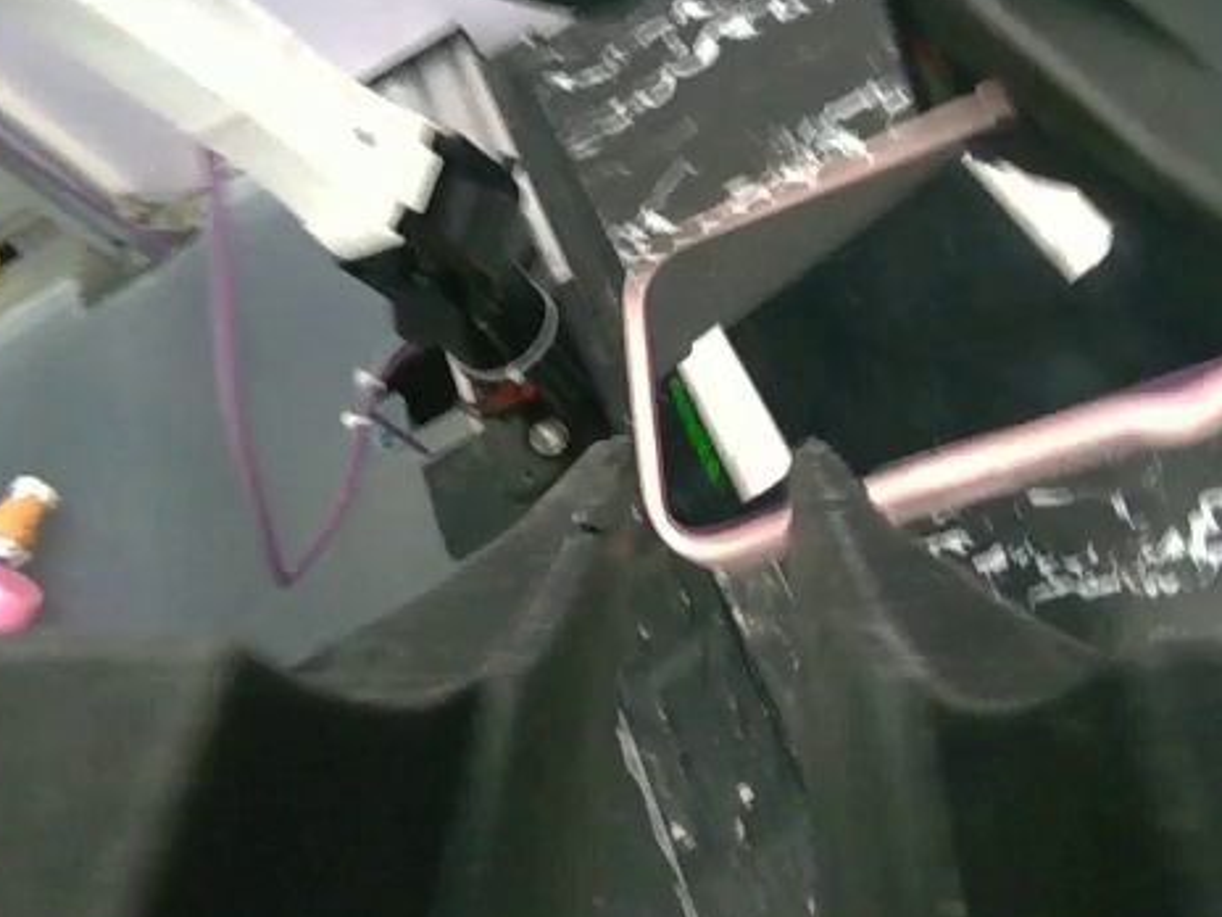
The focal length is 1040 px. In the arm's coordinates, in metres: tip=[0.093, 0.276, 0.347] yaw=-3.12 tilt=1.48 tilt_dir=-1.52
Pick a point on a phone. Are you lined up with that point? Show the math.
Phone: at (1062, 346)
Spot straight below the gripper: (983, 832)
Offset right in the image ~ 0.053 m
Offset up in the image ~ 0.031 m
Image right, in the arm's axes = (cos(yaw), sin(yaw)) = (cos(-3.12), sin(-3.12)) = (-1.000, -0.022)
Image up, in the arm's axes = (-sin(yaw), cos(yaw)) = (0.022, -1.000)
Move = offset right * image right + offset up * image up = 0.053 * (-1.000, -0.022) + 0.031 * (0.022, -1.000) = (-0.052, -0.032) m
Target = tip + move = (0.093, 0.276) + (-0.052, -0.032) = (0.041, 0.244) m
Distance to move = sqrt((-0.052)**2 + (-0.032)**2) = 0.061 m
Lined up (within 0.02 m)? 0.061 >= 0.02, so no
